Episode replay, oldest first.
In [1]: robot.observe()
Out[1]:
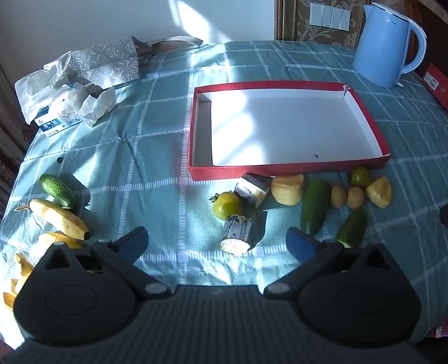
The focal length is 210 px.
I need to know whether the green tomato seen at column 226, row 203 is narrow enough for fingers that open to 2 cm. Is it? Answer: no
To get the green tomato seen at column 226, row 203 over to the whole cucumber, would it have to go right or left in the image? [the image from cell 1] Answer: right
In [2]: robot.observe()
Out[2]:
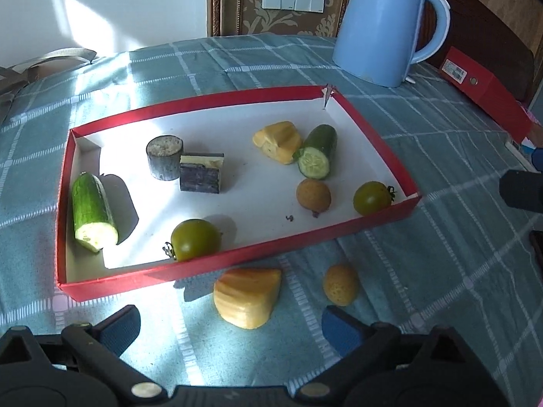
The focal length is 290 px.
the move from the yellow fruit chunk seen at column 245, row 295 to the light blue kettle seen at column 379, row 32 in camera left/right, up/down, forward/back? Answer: right: 24.6 cm, up: 39.2 cm and forward: 17.3 cm
